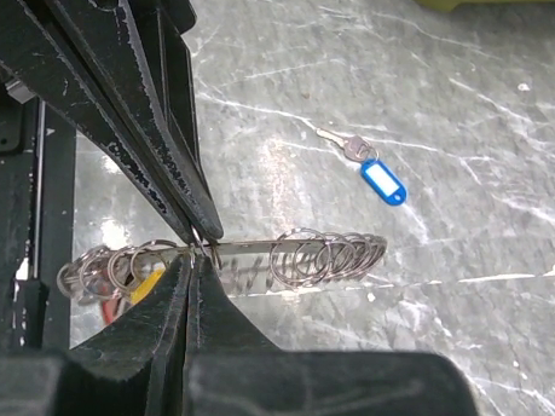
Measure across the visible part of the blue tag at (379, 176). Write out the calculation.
Real span ≈ 4.8 cm
Edge pixels: (366, 162), (402, 202)
Span in the image = √((402 − 366)² + (202 − 162)²) = 54 px
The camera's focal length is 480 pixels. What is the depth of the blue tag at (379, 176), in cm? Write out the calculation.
Depth = focal length × real span / span in the image = 480 × 4.8 / 54 = 42.7 cm
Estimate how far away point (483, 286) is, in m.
0.395
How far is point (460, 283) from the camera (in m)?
0.397
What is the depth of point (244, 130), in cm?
45.1
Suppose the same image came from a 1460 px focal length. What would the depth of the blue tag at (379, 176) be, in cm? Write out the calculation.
Depth = focal length × real span / span in the image = 1460 × 4.8 / 54 = 129.8 cm
